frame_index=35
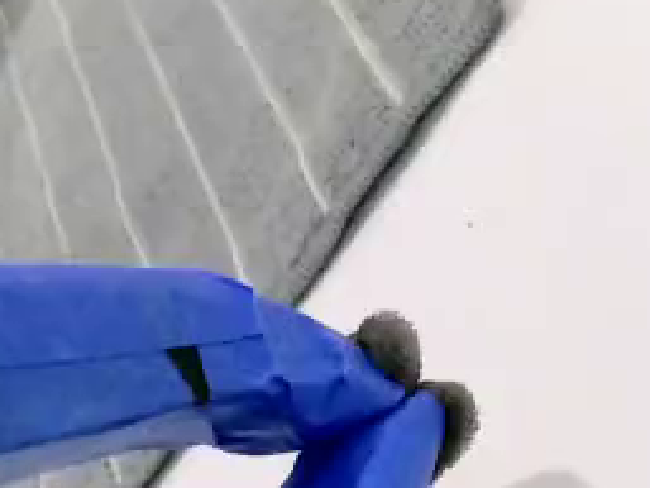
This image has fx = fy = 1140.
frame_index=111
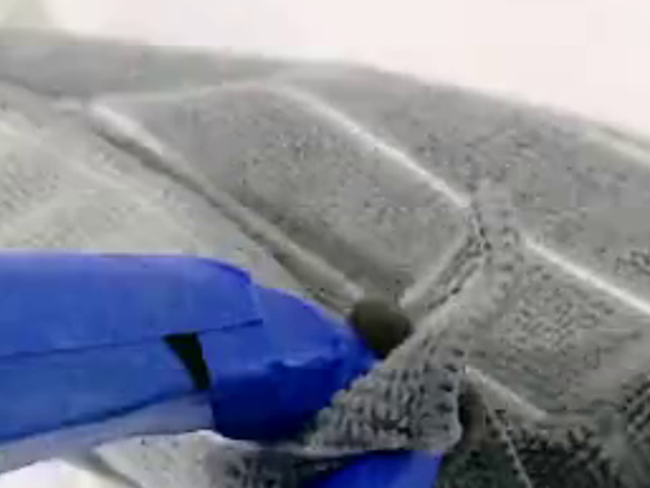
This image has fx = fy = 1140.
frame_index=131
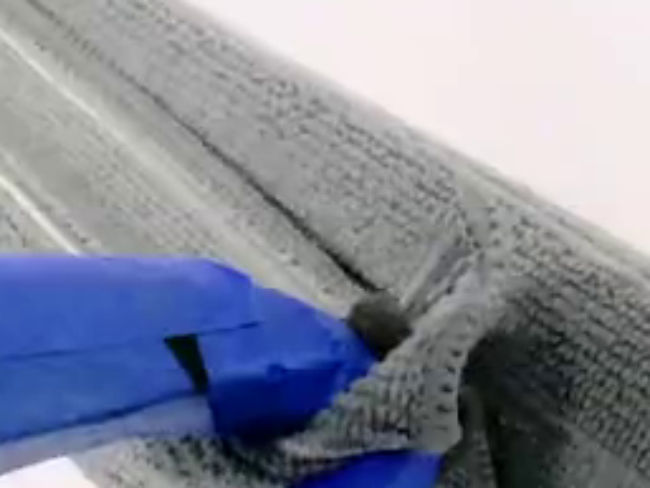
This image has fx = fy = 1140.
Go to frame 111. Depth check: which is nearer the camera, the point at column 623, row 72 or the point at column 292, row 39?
point at column 623, row 72

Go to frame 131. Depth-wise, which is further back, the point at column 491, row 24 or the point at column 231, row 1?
point at column 231, row 1

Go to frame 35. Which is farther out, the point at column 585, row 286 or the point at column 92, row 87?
point at column 92, row 87

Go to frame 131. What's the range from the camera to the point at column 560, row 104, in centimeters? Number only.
17.8

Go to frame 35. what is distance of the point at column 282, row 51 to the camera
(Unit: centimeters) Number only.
25.6

